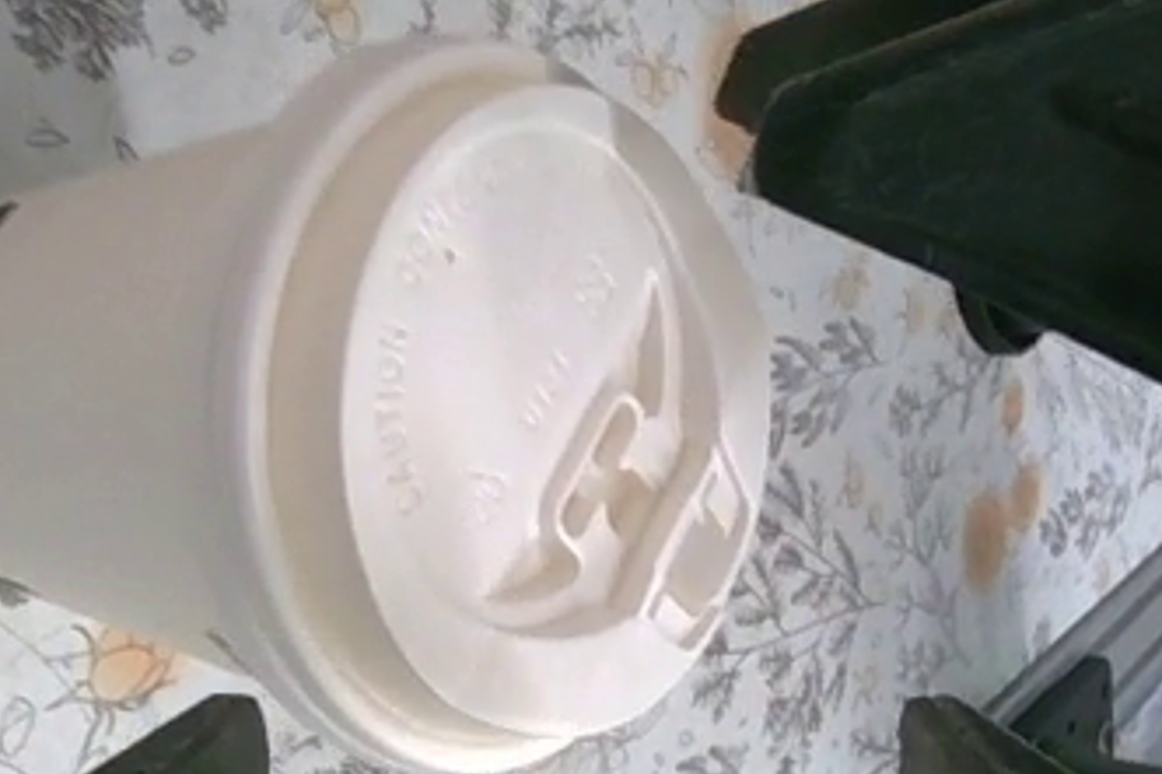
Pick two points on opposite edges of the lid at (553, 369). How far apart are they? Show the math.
Real span ≈ 7.7 cm
Edge pixels: (553, 82), (553, 733)
Apparent span = 733 − 82 = 651 px
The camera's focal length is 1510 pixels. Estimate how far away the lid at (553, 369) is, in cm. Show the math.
Depth = focal length × real span / apparent span = 1510 × 7.7 / 651 = 17.9 cm
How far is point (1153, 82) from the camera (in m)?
0.17
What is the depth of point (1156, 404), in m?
0.72
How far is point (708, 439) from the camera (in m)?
0.20
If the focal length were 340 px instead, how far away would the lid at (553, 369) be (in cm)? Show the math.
Depth = focal length × real span / apparent span = 340 × 7.7 / 651 = 4.0 cm
